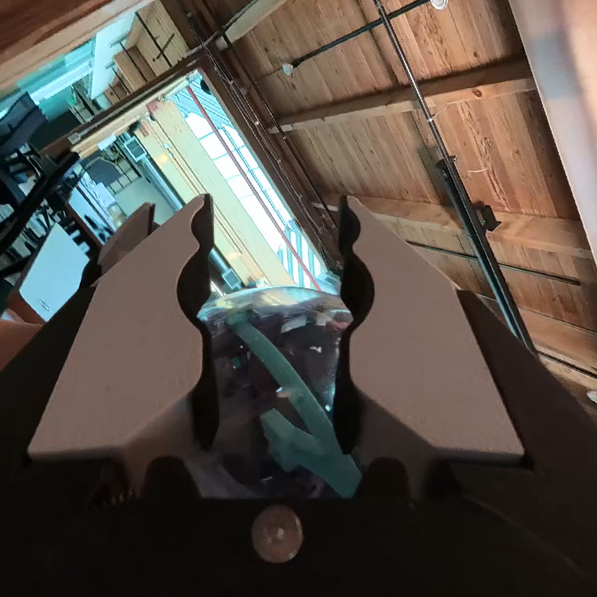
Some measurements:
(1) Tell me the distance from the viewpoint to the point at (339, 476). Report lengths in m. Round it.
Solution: 0.16
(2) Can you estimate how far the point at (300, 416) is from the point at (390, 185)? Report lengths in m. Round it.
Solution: 4.90
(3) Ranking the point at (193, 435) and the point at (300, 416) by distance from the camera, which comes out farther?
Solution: point at (300, 416)
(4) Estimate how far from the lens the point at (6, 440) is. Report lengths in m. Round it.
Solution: 0.06
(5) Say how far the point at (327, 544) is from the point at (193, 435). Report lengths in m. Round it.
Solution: 0.03
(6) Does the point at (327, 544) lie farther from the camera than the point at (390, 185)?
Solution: No
